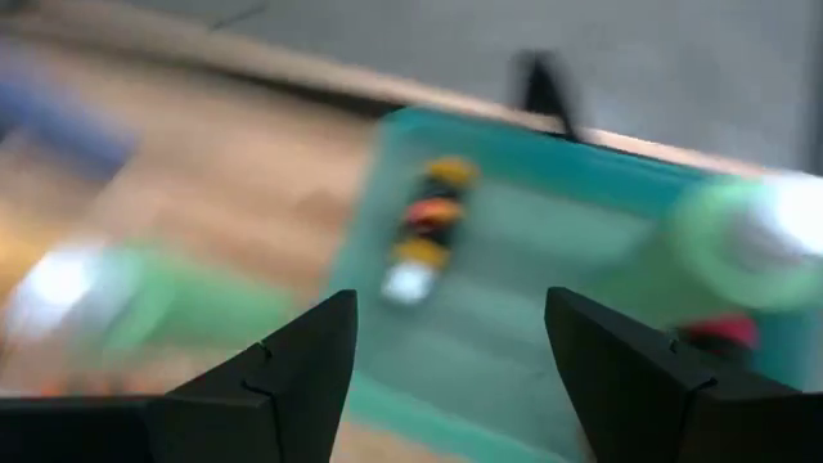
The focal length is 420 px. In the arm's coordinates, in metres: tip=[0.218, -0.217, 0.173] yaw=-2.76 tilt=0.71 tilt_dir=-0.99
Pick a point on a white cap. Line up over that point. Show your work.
White cap: at (409, 278)
Going straight down, the gripper lands at: (481, 346)
Gap right in the image: about -0.044 m
Gap up in the image: about 0.044 m
Image right, in the arm's axes = (cos(yaw), sin(yaw)) = (cos(-2.76), sin(-2.76)) = (-0.928, -0.372)
Image up, in the arm's axes = (-sin(yaw), cos(yaw)) = (0.372, -0.928)
Move = gap right * image right + gap up * image up = -0.044 * (-0.928, -0.372) + 0.044 * (0.372, -0.928) = (0.057, -0.024) m
Target = tip + move = (0.218, -0.217) + (0.057, -0.024) = (0.275, -0.241) m
Length of the move = sqrt(0.057^2 + (-0.024)^2) = 0.062 m
Lined up to begin with (within 0.02 m)? 0.062 >= 0.02, so no
